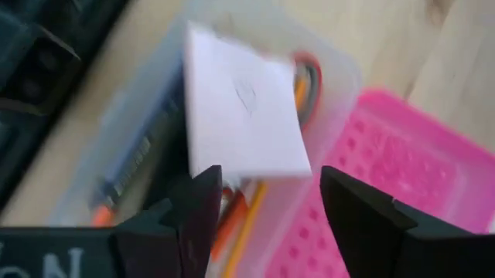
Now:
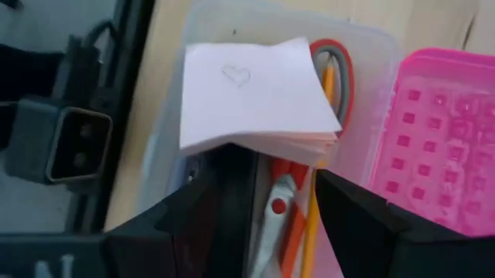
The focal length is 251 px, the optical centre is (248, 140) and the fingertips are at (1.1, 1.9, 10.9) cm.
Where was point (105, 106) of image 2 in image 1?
[75, 42]
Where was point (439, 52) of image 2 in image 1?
[388, 97]
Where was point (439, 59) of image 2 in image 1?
[388, 104]
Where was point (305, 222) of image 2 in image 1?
[247, 209]
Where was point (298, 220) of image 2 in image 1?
[241, 207]
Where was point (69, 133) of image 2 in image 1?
[31, 55]
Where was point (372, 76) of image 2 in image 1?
[335, 100]
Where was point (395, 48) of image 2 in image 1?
[358, 79]
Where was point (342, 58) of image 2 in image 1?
[315, 74]
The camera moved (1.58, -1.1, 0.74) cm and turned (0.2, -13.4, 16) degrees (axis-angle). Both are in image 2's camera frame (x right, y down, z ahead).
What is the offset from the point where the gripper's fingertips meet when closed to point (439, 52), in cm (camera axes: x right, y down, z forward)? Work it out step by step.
Same point in image 1: (388, 97)
Lens distortion: small
Without the rotation = (388, 97) rotated by (-0.2, 13.4, -16) degrees = (455, 38)
Parallax in x = 455 - 439 = 16 px
Pixels from centre = 455 - 248 = 207 px
Depth = (focal length * move right - pixels from centre * move ahead) / parallax = (251 * 1.58 - 207 * 0.74) / 16 = (396.58 - 153.18) / 16 = 243.4 / 16 = 15.2 cm
Right of the camera ≈ 11.7 cm
Down from the camera ≈ -5.4 cm
From the fingertips = (right, down, depth) - fingertips = (11.7, -5.4, 15.2) - (1.1, 1.9, 10.9) = (10.6, -7.3, 4.3) cm
Is that point where the fingertips would close? no
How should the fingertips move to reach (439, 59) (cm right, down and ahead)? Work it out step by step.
Same point in image 1: (388, 104)
Lens distortion: small, but the point shifts too little to triangulate reliably
Depth by eye ≈ 15.8 cm
Right of the camera ≈ 12.2 cm
Down from the camera ≈ -5.1 cm
From the fingertips = (right, down, depth) - fingertips = (12.2, -5.1, 15.8) - (1.1, 1.9, 10.9) = (11.1, -7.0, 4.9) cm
Is that point where the fingertips would close? no
